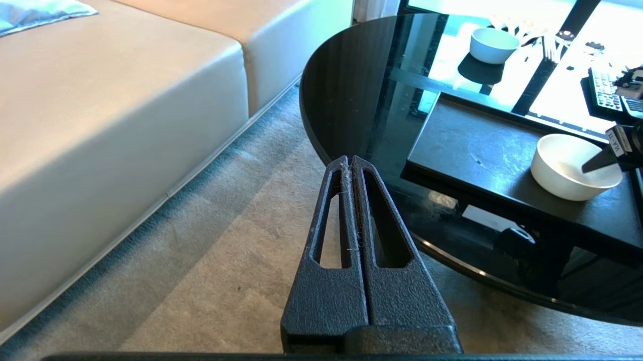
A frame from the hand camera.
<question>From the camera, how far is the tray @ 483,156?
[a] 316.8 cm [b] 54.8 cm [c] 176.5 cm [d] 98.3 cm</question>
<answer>[b] 54.8 cm</answer>
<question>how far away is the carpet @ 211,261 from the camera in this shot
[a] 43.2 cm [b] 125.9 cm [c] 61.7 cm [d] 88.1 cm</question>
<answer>[d] 88.1 cm</answer>
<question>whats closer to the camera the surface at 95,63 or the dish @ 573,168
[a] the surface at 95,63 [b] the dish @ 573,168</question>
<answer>[b] the dish @ 573,168</answer>
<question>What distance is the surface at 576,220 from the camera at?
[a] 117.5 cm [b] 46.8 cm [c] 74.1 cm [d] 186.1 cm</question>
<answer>[b] 46.8 cm</answer>
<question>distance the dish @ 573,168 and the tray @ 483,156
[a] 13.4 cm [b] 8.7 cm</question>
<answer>[a] 13.4 cm</answer>
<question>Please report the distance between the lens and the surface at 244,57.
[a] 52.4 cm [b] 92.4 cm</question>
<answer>[b] 92.4 cm</answer>
